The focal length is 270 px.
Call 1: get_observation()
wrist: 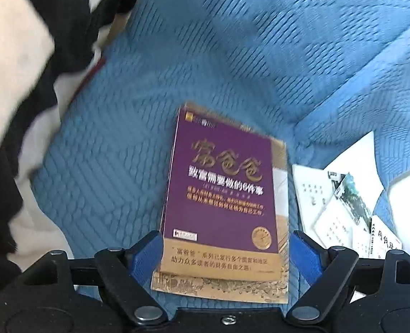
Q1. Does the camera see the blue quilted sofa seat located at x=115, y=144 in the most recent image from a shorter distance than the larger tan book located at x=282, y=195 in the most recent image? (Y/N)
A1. Y

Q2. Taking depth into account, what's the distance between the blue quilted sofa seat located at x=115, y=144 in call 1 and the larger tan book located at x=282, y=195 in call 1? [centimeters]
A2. My estimate is 25.9 cm.

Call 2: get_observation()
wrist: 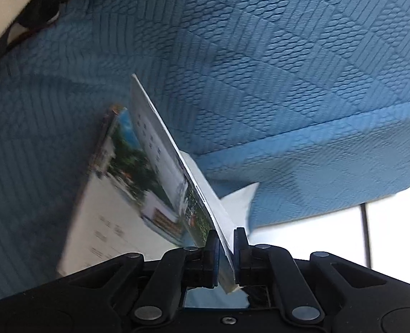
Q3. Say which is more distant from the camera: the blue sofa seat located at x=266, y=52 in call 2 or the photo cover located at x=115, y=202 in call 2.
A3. It would be the blue sofa seat.

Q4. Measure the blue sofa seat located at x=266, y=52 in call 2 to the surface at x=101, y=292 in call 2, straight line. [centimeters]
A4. Around 38.3 cm, point to point.

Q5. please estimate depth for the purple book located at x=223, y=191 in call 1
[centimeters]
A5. Somewhere near 34.8 cm.

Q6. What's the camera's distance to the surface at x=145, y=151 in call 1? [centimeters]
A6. Close to 34.2 cm.

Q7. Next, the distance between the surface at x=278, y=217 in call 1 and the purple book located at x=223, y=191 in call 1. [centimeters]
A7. Around 10.5 cm.

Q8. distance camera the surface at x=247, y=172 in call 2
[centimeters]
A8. 55.0 cm.

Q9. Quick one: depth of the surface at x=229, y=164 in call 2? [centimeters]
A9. It's roughly 52.2 cm from the lens.

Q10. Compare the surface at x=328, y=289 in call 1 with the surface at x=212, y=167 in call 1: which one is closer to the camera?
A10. The surface at x=328, y=289 in call 1.

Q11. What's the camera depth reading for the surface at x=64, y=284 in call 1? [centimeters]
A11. Roughly 6.8 cm.

